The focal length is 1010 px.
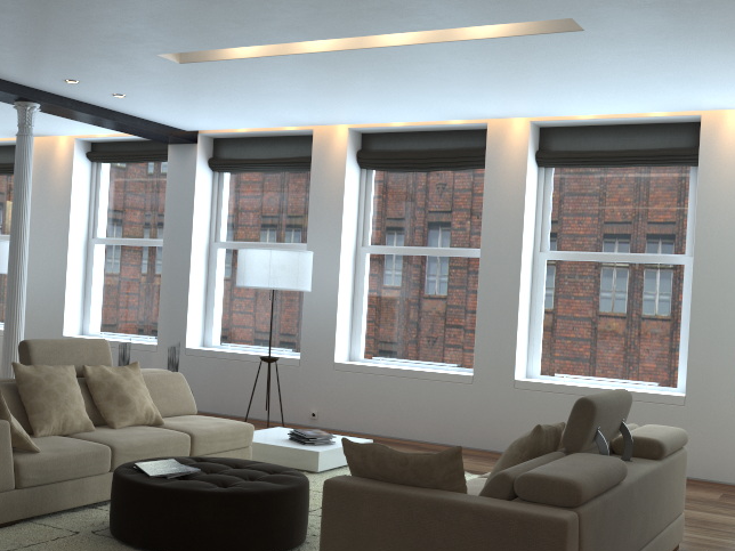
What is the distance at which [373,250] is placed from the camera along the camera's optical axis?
10.3m

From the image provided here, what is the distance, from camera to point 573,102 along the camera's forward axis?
27.2ft

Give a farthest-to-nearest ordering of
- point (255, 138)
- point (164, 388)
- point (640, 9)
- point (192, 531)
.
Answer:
1. point (255, 138)
2. point (164, 388)
3. point (640, 9)
4. point (192, 531)

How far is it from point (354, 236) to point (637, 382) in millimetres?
3089

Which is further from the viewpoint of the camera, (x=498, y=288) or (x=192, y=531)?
(x=498, y=288)

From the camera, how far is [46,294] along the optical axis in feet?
38.7

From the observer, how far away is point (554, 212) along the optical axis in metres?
9.50

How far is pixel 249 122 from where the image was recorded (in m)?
9.99

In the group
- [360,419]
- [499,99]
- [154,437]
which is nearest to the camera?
[154,437]

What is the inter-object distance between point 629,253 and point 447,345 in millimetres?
1893

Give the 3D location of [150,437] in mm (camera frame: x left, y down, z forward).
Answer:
(1364, 1018, 6261)

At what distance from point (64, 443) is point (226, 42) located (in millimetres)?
2870

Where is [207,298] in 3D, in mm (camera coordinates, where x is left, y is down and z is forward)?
(1780, 253, 11137)

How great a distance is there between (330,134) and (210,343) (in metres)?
2.73

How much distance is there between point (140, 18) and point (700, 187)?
4830 mm

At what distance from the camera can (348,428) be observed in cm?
992

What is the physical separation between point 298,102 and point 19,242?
9.07 feet

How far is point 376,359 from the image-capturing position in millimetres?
10191

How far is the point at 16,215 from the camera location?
8.81 metres

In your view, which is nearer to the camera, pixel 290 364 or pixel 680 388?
pixel 680 388

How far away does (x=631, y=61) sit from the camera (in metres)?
6.85

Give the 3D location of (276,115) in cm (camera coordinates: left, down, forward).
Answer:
(86, -151, 953)

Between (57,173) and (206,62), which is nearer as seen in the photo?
(206,62)
